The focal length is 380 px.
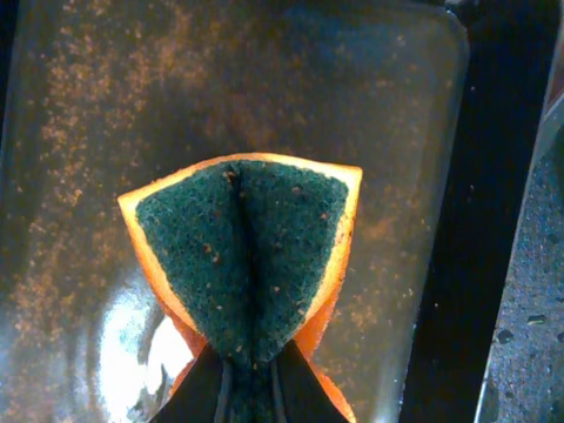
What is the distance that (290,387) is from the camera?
6.5 centimetres

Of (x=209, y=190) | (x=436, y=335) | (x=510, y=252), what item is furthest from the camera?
(x=436, y=335)

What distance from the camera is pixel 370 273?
160mm

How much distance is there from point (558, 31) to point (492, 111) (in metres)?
0.029

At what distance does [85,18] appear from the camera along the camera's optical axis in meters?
0.136

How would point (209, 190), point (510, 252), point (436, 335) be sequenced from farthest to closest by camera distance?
point (436, 335), point (510, 252), point (209, 190)

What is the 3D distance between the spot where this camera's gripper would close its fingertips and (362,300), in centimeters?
7.8

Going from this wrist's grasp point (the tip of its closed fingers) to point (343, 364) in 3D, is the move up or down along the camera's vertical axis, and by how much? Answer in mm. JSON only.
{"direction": "down", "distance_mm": 30}

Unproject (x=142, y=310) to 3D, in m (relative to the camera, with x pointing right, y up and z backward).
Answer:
(-0.055, -0.039, -0.146)

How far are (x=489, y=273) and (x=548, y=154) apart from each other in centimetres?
7.0

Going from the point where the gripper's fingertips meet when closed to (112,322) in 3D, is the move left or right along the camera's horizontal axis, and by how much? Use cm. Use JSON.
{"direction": "left", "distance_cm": 5.8}

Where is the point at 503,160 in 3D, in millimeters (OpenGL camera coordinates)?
(75, 17, -136)

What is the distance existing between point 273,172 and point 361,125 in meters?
0.078

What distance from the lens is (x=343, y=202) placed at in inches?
3.44

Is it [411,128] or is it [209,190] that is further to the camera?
[411,128]

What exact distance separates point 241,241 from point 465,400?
10.4 centimetres

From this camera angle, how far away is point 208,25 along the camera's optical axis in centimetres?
14.4

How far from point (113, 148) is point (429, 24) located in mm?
134

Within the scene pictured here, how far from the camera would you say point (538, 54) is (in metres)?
0.130

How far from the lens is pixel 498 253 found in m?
0.132

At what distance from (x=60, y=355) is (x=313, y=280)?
0.119m

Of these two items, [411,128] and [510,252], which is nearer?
[510,252]

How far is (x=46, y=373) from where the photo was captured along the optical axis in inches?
5.60

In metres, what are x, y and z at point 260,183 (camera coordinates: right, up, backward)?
(-0.005, 0.006, -0.088)

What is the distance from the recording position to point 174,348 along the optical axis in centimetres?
14.9

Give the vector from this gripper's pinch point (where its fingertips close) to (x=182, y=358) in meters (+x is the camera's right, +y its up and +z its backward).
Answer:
(-0.031, -0.025, -0.056)
